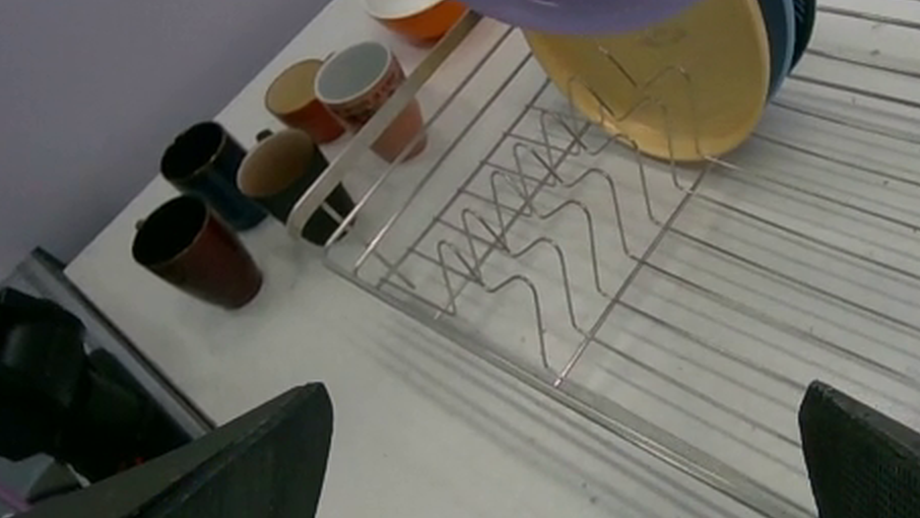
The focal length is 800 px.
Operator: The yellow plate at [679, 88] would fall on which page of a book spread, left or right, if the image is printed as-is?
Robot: Right
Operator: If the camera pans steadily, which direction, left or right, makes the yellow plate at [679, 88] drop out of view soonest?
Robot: Left
